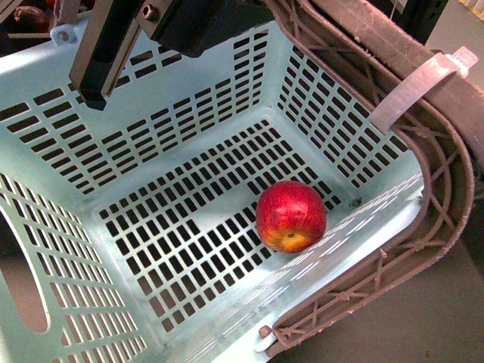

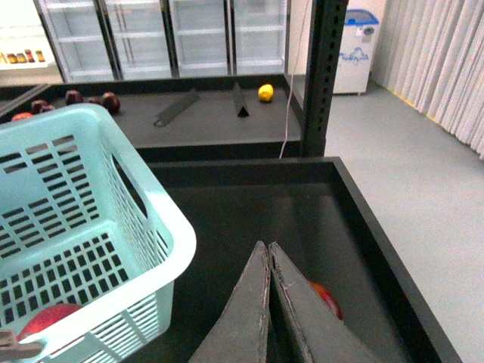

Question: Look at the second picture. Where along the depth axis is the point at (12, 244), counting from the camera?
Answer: About 42.2 centimetres from the camera.

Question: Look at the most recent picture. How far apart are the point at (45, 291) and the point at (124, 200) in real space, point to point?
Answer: I get 18.3 centimetres.

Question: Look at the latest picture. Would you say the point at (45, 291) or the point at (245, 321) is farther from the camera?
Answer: the point at (45, 291)

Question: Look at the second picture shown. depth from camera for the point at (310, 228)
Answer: Close to 69.3 centimetres.

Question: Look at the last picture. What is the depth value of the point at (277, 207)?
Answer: It's about 76.3 centimetres away.

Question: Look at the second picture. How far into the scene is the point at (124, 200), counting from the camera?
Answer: I'd say 36.3 centimetres.

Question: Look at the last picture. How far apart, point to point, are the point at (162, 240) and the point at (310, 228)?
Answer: Somewhere around 47.5 centimetres.

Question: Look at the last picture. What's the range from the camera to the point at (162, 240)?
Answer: Depth: 28.1 centimetres.

